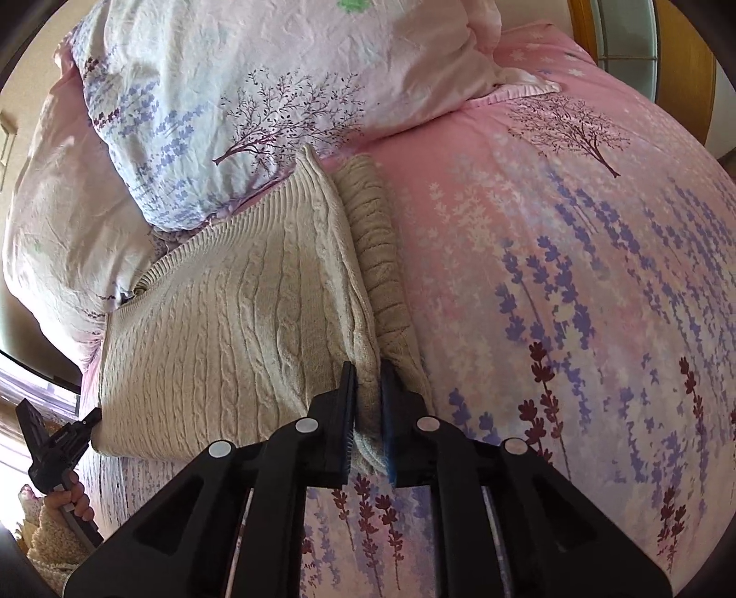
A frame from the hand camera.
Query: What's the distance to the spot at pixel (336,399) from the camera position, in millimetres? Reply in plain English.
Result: The range from the camera to the spot at pixel (336,399) is 96 millimetres.
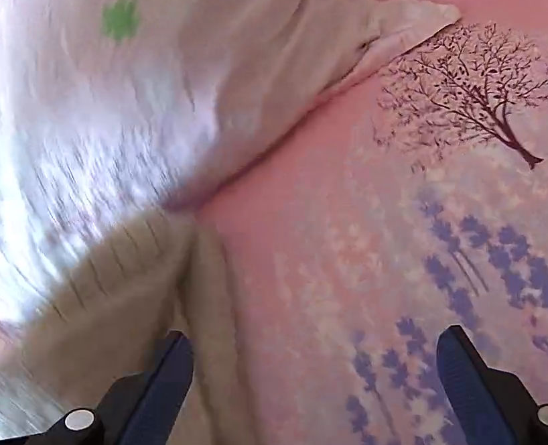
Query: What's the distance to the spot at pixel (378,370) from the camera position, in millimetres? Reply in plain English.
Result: The range from the camera to the spot at pixel (378,370) is 158 millimetres.
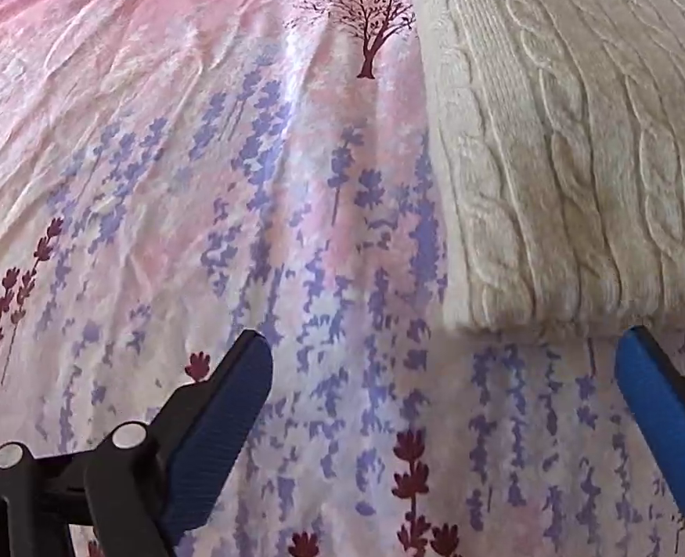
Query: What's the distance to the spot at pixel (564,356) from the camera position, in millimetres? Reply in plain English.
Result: The range from the camera to the spot at pixel (564,356) is 140 millimetres.
